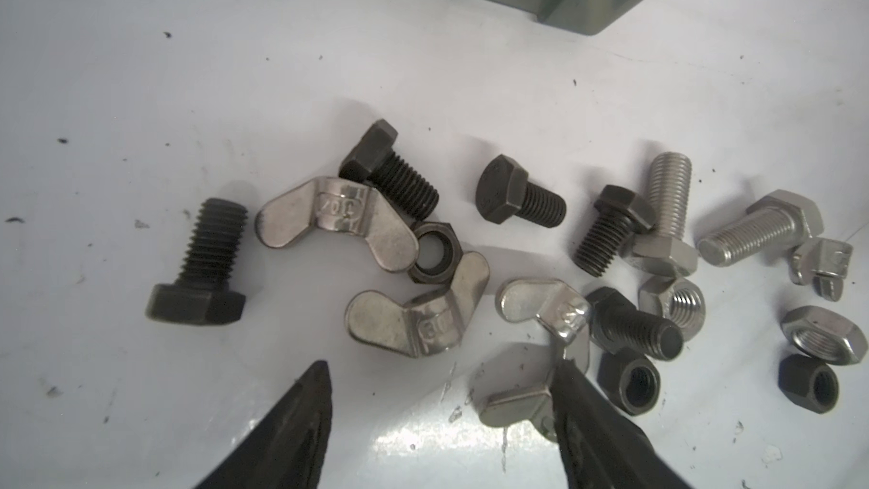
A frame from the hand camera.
**To stop the silver wing nut located at [526, 395] from being pushed sideways into the black screw located at [202, 261], which side of the silver wing nut located at [526, 395] should a stopper go on, right or left, as the camera sees it? Answer in JSON.**
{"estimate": "left"}

**If the robot exchanged the positions of the black screw located at [202, 261] and the silver wing nut located at [526, 395], would the black screw located at [202, 261] appear on the left or right of the silver wing nut located at [526, 395]? Answer in JSON.**
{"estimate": "right"}

